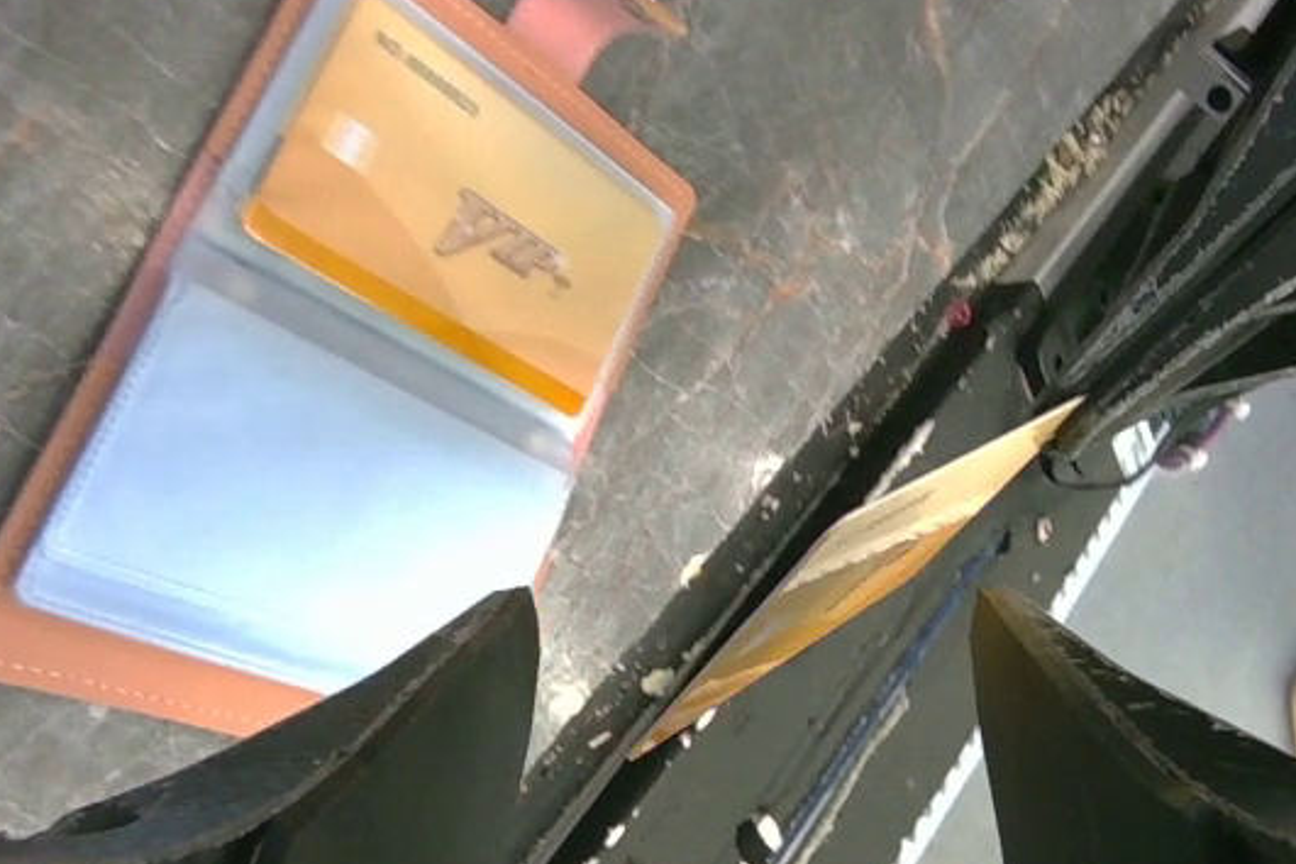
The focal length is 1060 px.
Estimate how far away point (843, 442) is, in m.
0.344
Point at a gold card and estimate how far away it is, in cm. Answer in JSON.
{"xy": [435, 196], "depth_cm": 22.0}
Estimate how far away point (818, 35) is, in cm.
30.3
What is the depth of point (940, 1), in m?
0.339
